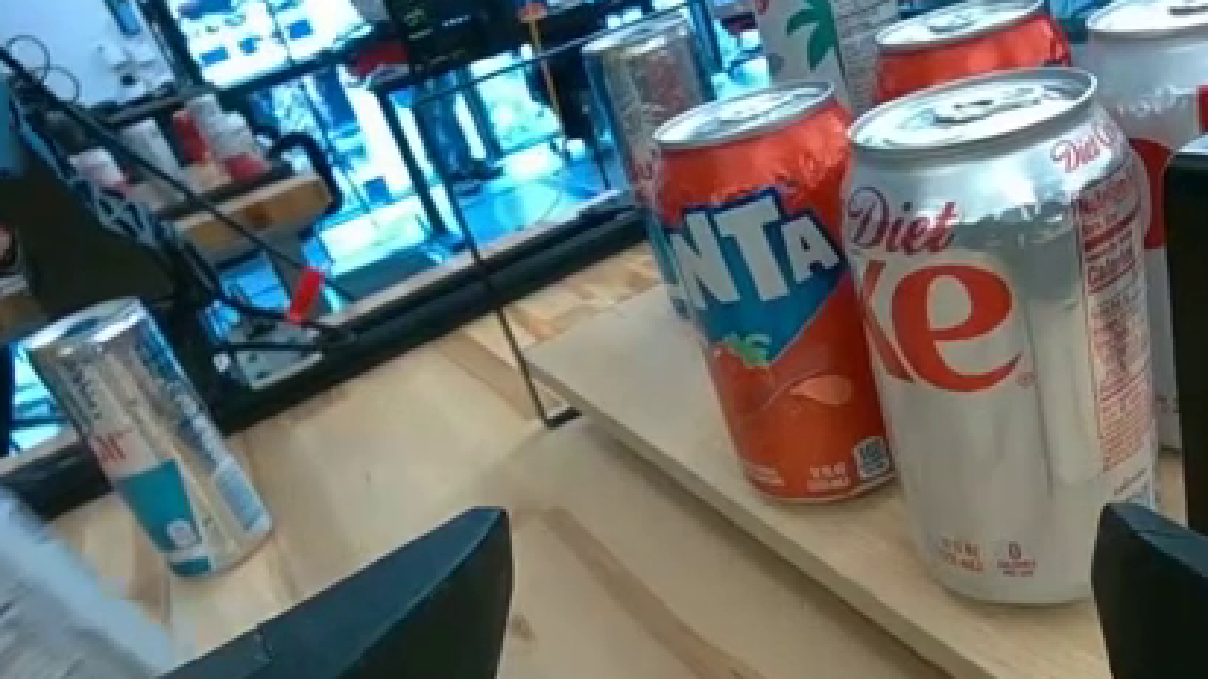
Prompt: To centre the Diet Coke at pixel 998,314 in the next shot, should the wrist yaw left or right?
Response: right

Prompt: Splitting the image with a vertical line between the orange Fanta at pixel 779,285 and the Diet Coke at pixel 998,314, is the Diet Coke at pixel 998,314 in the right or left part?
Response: right

